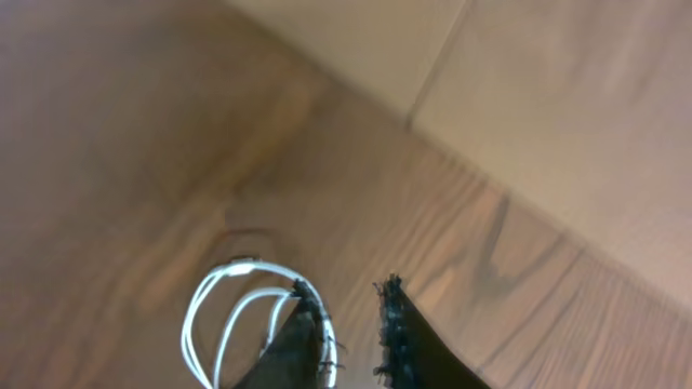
(1) Estimate the distance that separates point (621, 163) and point (167, 210). In cm, please.
Solution: ~34.7 centimeters
(2) Could you estimate how far point (561, 238) is from the camera, in cm?
Solution: ~32.0 centimeters
(3) Range to point (621, 163), in cm?
Solution: ~23.5 centimeters
(4) I need the actual distance from point (213, 124) to point (156, 217), not the on-screen one. In cm, please.
Solution: ~9.8 centimeters
(5) Depth estimate for point (613, 262), please. In cm, please.
Solution: ~31.3 centimeters
(6) From the camera, how far is point (167, 210), in cm?
Solution: ~29.9 centimeters
